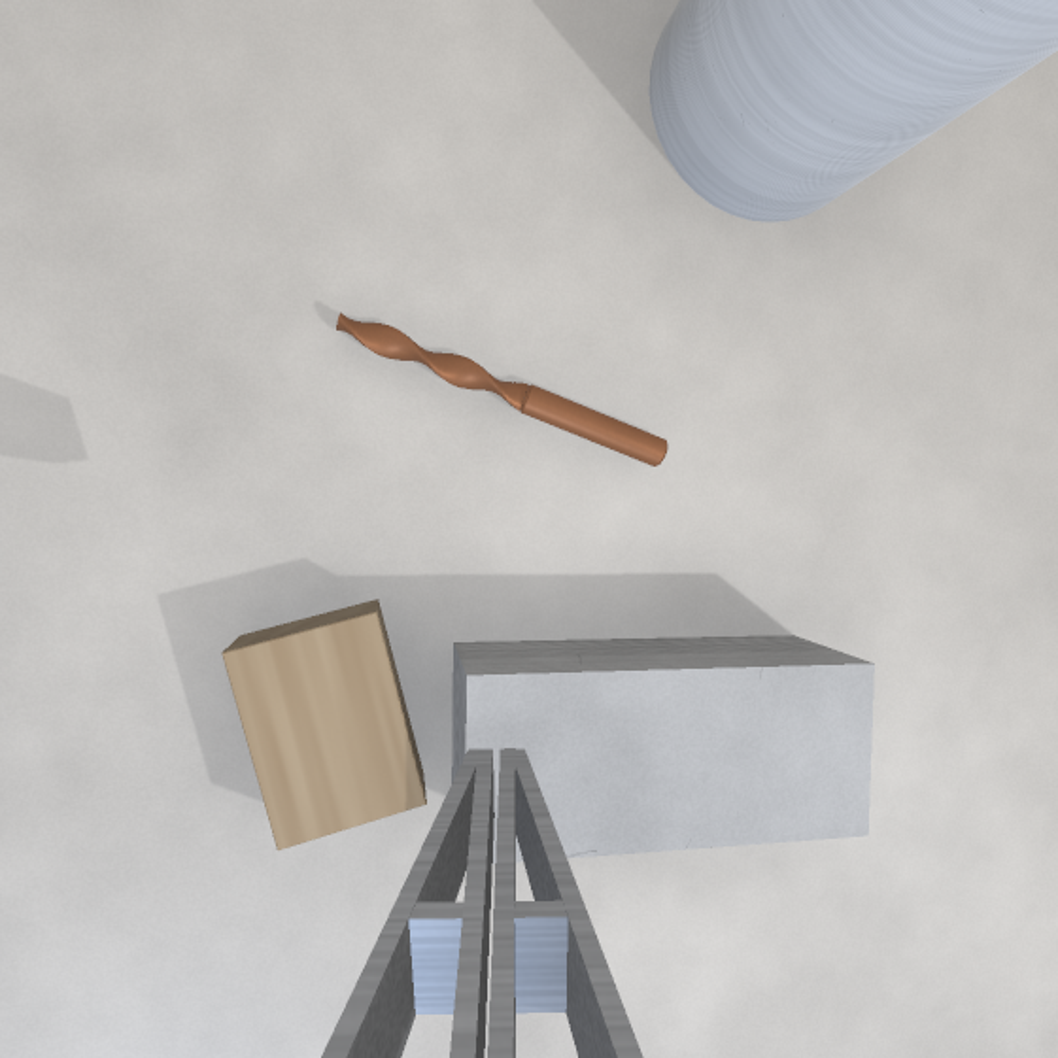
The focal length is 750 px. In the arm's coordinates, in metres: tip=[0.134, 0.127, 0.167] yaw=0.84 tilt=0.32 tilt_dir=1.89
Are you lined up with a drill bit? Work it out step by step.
Drill bit: at (512, 392)
Going straight down, the gripper lands at: (447, 643)
Offset right in the picture ≈ 0.019 m
Offset up in the picture ≈ 0.068 m
Picture right, in the arm's axes = (cos(yaw), sin(yaw)) = (cos(0.84), sin(0.84)) = (0.667, 0.745)
Picture up, in the arm's axes = (-sin(yaw), cos(yaw)) = (-0.745, 0.667)
Move = offset right · picture right + offset up · picture up = 0.019 · (0.667, 0.745) + 0.068 · (-0.745, 0.667) = (-0.038, 0.060) m
Goal = tip + move = (0.134, 0.127) + (-0.038, 0.060) = (0.096, 0.187) m
Distance to move = √((-0.038)² + 0.060²) = 0.071 m
Lined up (within 0.02 m)? 0.071 ≥ 0.02, so no
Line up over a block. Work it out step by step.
Block: at (325, 722)
Going straight down, the gripper lands at: (447, 643)
Offset right in the picture ≈ -0.030 m
Offset up in the picture ≈ -0.013 m
Picture right, in the arm's axes = (cos(yaw), sin(yaw)) = (cos(0.84), sin(0.84)) = (0.667, 0.745)
Picture up, in the arm's axes = (-sin(yaw), cos(yaw)) = (-0.745, 0.667)
Move = offset right · picture right + offset up · picture up = -0.030 · (0.667, 0.745) + (-0.013) · (-0.745, 0.667) = (-0.010, -0.031) m
Goal = tip + move = (0.134, 0.127) + (-0.010, -0.031) = (0.124, 0.096) m
Distance to move = √((-0.010)² + (-0.031)²) = 0.033 m
Lined up to begin with (within 0.02 m)? 0.033 ≥ 0.02, so no
